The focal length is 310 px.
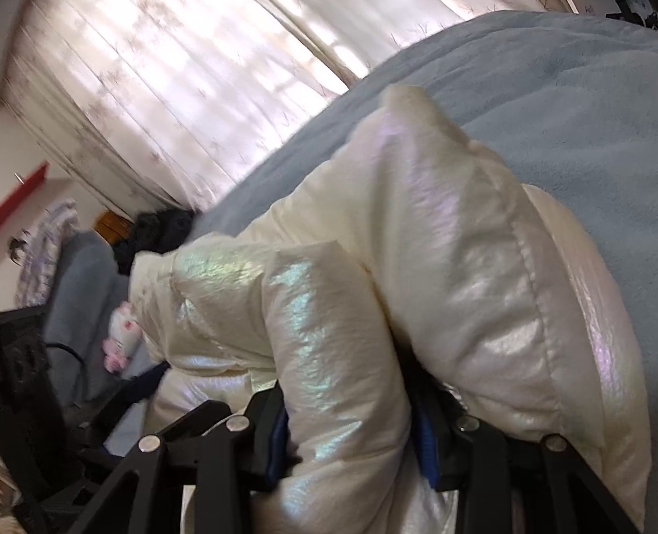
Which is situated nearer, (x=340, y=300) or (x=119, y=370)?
(x=340, y=300)

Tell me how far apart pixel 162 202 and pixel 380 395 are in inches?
63.97

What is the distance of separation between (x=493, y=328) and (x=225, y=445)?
0.078 metres

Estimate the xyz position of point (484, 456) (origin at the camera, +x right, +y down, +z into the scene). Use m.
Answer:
(0.037, 0.046, 0.056)

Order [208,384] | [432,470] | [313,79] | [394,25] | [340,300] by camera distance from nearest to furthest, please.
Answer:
1. [432,470]
2. [340,300]
3. [208,384]
4. [394,25]
5. [313,79]

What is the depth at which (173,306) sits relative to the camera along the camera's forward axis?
0.404 ft

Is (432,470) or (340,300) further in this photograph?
(340,300)

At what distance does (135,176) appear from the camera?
4.174 ft

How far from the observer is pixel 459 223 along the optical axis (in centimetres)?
7.8

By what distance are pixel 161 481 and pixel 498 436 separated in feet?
0.286

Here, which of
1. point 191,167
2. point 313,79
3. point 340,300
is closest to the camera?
point 340,300

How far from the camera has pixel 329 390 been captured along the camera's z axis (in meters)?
0.077

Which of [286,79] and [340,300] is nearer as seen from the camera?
[340,300]

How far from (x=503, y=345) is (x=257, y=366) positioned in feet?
0.300

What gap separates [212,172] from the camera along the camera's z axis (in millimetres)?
1279

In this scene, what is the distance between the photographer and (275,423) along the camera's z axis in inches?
3.06

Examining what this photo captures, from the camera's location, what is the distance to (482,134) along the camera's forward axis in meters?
0.236

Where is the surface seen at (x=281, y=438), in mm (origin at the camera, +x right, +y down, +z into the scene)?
(-14, 48, 76)

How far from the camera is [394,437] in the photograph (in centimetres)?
7.5

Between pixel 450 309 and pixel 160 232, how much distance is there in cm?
144.5

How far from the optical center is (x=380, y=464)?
0.069m

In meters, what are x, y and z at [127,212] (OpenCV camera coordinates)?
(-1.140, -0.321, 1.447)
